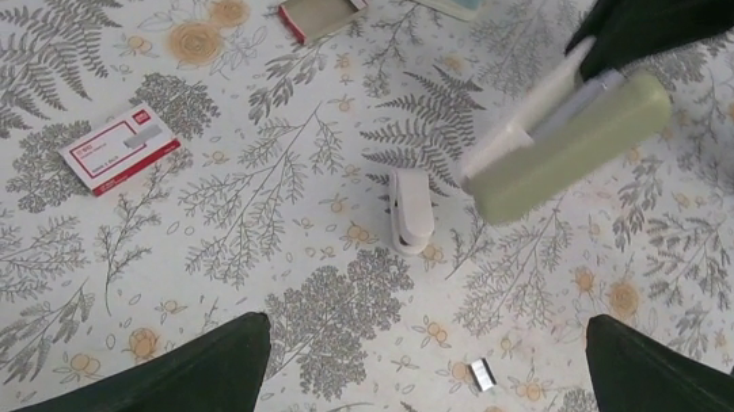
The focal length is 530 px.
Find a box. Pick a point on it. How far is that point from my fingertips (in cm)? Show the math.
Where the fingertips would meet: pixel (423, 322), depth ≈ 14.9 cm
Box: pixel (133, 140), depth ≈ 37.4 cm
Forward = object depth - fingertip depth = 37.4 - 14.9 = 22.5 cm
Right of the fingertips ≈ -21.3 cm
Down from the fingertips ≈ -10.2 cm
Straight-line distance = √(forward² + right² + down²) = √(22.5² + (-21.3)² + (-10.2)²) = 32.6 cm
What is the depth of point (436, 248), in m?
0.419
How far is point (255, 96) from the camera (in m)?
0.418
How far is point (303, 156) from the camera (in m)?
0.414
